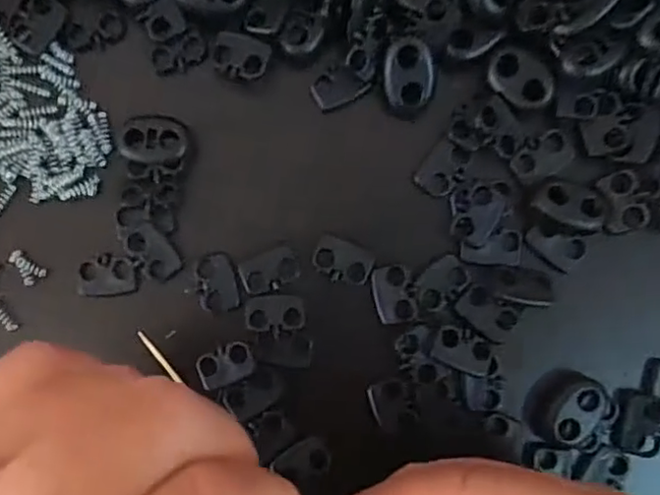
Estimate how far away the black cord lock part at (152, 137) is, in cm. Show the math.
Edge pixels: (116, 140), (189, 140)
Physical size ~ 2.2 cm
Apparent size = 189 - 116 = 73 px
Focal length ~ 630 px
Depth = focal length * physical size / apparent size = 630 * 2.2 / 73 = 19.0 cm
